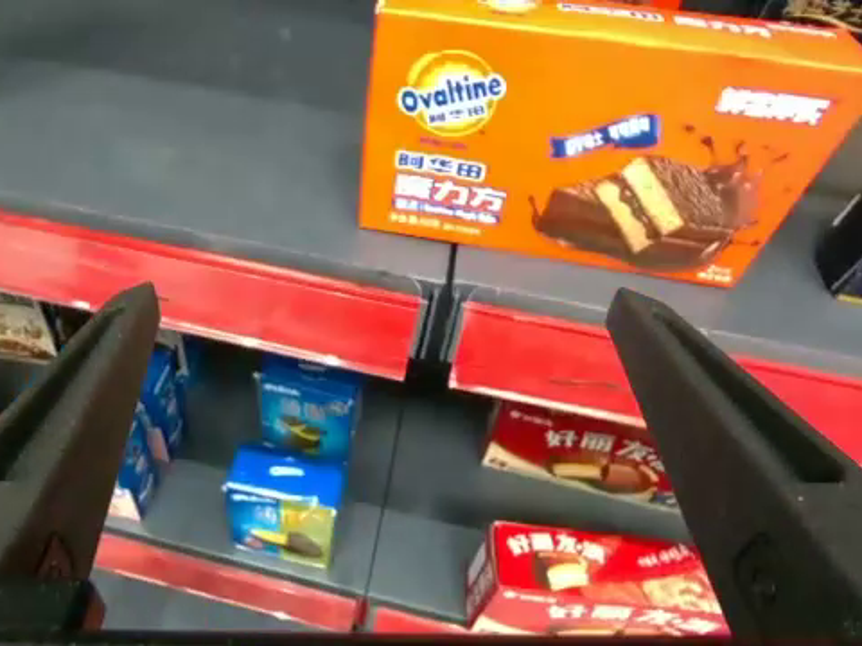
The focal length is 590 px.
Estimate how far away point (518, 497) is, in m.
0.558
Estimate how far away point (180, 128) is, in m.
0.289
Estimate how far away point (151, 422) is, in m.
0.519
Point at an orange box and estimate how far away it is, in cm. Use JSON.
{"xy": [609, 135], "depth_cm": 20.3}
